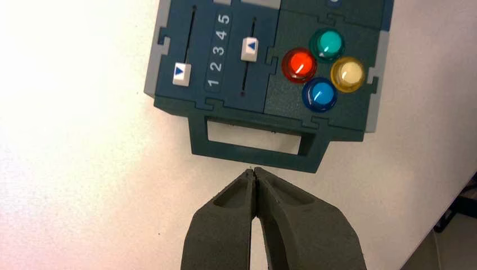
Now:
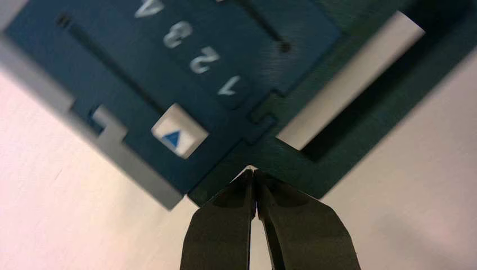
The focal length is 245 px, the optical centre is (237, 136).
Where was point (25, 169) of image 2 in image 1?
[114, 86]
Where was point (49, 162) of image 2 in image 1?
[131, 85]
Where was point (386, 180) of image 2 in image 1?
[338, 154]
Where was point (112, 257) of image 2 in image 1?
[148, 159]
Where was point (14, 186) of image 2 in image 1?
[104, 94]
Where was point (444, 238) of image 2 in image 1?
[370, 205]
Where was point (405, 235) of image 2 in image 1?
[345, 196]
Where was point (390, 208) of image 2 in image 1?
[338, 174]
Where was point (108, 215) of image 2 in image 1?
[155, 129]
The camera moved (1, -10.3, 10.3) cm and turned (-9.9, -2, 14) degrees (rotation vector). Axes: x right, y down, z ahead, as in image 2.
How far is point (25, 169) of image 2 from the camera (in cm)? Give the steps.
Match in image 1: (114, 86)
Lens distortion: small
Without the rotation = (114, 86) rotated by (9.9, 2, -14) degrees = (106, 73)
Disparity in y = 73 - 169 = -96 px
Pixels from centre = 73 - 136 = -63 px
Depth = (focal length * move down - pixels from centre * move ahead) / disparity = (245 * (-10.3) - (-63) * 10.3) / (-96) = (-2523.5 - (-648.9)) / (-96) = -1874.6 / (-96) = 19.5 cm
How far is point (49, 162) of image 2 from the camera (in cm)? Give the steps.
Match in image 1: (131, 85)
Lens distortion: small
Without the rotation = (131, 85) rotated by (9.9, 2, -14) degrees = (122, 68)
Disparity in y = 68 - 162 = -94 px
Pixels from centre = 68 - 136 = -68 px
Depth = (focal length * move down - pixels from centre * move ahead) / disparity = (245 * (-10.3) - (-68) * 10.3) / (-94) = (-2523.5 - (-700.4)) / (-94) = -1823.1 / (-94) = 19.4 cm
